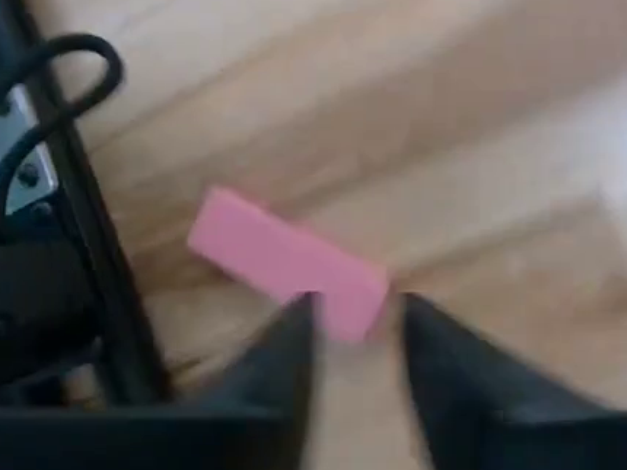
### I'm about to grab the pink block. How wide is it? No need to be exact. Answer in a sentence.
Edge to edge, the pink block spans 28 mm.

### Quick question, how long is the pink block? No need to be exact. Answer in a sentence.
At its longest, the pink block measures roughly 76 mm.

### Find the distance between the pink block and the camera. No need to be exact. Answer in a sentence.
The distance between the lens and the pink block is 176 mm.

